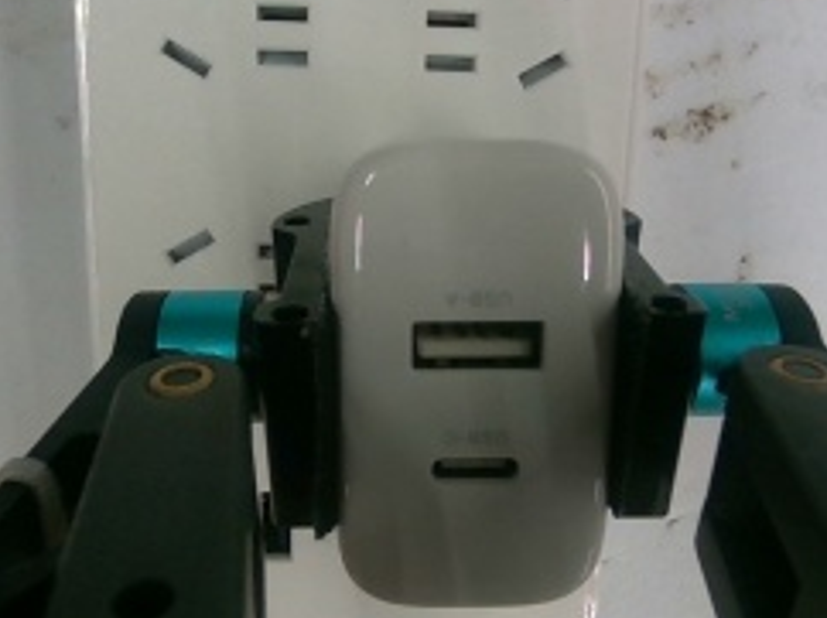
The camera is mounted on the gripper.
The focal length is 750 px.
How long do you think the small white charger block is, in millimetres? Leave out the unit.
=> 56
With the gripper opened to 50 mm, will the small white charger block fit between the fingers?
=> yes
